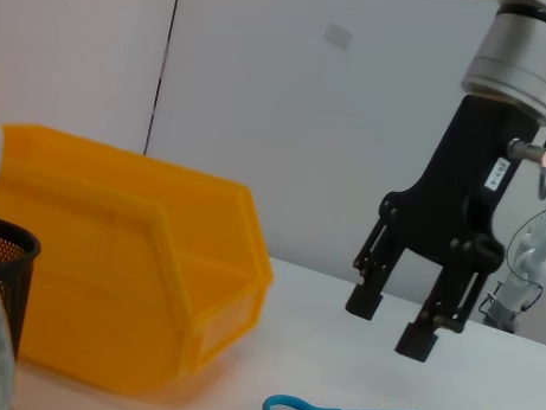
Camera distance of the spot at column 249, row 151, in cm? 83.7 cm
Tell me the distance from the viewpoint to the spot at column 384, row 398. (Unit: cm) 50.4 cm
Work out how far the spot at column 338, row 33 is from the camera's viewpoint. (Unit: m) 0.789 m
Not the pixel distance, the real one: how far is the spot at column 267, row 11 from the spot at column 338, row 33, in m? 0.085 m
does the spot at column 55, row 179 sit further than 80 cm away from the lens no
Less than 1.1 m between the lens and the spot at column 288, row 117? yes
